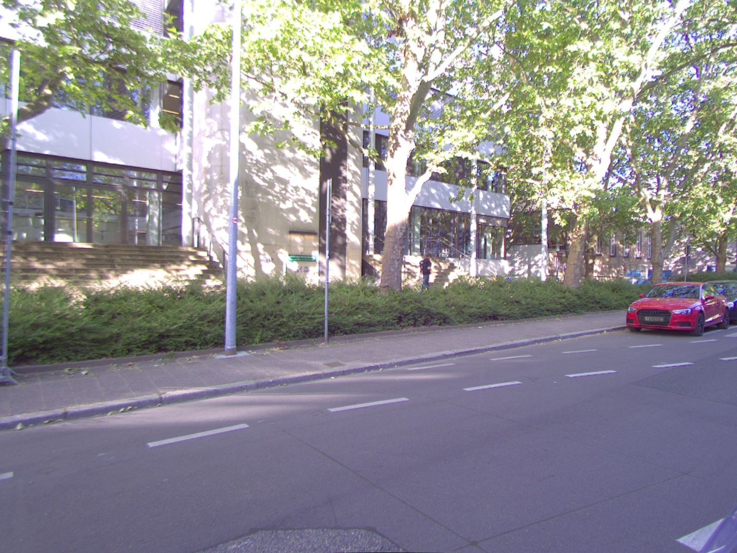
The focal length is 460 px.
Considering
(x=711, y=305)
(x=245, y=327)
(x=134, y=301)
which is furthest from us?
(x=711, y=305)

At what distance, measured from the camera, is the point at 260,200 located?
56.2 feet

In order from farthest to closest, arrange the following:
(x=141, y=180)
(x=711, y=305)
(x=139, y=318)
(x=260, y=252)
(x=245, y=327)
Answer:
(x=141, y=180) → (x=260, y=252) → (x=711, y=305) → (x=245, y=327) → (x=139, y=318)

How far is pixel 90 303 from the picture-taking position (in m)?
8.23

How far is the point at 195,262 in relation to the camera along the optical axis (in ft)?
50.7

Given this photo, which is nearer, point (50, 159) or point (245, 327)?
point (245, 327)

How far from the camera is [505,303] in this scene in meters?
13.8

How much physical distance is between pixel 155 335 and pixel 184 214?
9.81 meters

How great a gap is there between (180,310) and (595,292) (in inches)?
565

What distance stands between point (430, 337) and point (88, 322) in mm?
6511

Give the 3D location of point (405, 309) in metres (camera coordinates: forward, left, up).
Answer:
(10.87, -0.88, -0.76)

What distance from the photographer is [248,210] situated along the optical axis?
55.5 feet

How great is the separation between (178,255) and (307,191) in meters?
5.37

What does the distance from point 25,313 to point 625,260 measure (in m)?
57.0

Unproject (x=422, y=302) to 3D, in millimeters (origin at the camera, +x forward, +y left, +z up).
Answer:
(11367, -1359, -616)

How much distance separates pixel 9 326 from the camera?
22.0ft

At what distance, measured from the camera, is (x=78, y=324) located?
7.11 meters

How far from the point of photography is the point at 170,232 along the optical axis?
2188 cm

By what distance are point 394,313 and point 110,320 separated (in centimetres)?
569

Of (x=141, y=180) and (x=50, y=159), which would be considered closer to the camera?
(x=50, y=159)

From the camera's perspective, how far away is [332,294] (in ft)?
34.2

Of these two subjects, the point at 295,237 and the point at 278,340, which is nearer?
the point at 278,340

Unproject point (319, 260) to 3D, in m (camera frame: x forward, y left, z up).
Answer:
(18.70, 1.97, 0.63)
